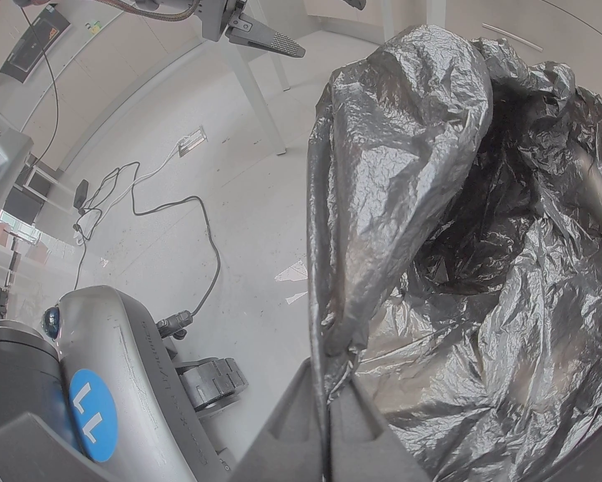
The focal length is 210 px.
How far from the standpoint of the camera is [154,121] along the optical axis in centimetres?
97.4

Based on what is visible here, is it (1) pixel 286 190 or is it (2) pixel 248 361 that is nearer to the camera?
(2) pixel 248 361

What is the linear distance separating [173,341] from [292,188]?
434 mm

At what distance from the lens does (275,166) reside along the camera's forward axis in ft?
1.697

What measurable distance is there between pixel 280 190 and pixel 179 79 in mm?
1491

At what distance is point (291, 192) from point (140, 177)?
2.317 feet

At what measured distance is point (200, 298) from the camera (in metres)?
0.438

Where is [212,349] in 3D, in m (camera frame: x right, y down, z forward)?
(-0.177, 0.212, 0.384)

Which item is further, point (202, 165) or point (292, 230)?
point (202, 165)

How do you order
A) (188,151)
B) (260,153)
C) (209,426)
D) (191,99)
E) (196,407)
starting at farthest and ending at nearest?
(191,99) > (188,151) > (260,153) > (209,426) > (196,407)

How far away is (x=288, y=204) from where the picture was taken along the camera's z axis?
45.9 cm

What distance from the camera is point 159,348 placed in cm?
22.4

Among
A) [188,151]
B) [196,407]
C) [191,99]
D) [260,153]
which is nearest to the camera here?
[196,407]

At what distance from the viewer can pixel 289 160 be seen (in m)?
0.512

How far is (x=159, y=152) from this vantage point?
2.541 feet

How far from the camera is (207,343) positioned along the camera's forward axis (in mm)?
393

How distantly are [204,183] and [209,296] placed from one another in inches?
12.85

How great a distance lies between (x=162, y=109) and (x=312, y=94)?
38.43 inches

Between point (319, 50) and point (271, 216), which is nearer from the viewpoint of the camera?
point (271, 216)

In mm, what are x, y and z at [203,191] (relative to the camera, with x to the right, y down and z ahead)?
(-273, -137, 570)

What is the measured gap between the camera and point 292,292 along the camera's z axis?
0.380 meters

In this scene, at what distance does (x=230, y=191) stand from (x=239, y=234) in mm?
137

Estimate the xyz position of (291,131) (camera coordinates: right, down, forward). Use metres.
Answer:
(-0.030, -0.298, 0.556)
